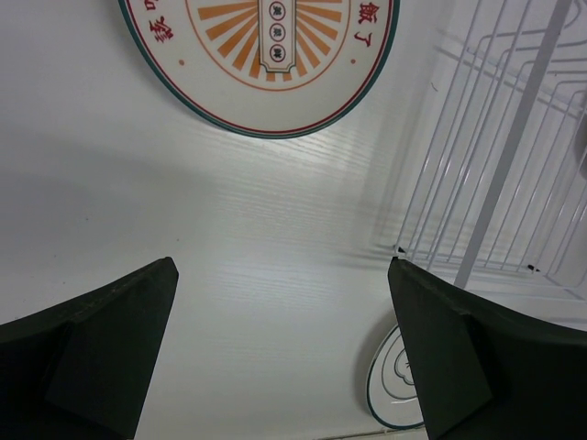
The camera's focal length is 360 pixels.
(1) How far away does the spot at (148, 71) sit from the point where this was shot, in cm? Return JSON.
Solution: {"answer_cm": 24.2}
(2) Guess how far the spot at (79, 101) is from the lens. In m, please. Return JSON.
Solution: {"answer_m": 0.232}
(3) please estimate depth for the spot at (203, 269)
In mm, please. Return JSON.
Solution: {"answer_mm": 297}
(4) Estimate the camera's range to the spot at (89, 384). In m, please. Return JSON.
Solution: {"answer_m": 0.086}
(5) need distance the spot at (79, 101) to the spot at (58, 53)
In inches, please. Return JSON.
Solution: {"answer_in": 1.1}
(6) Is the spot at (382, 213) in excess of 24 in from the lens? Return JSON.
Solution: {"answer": false}
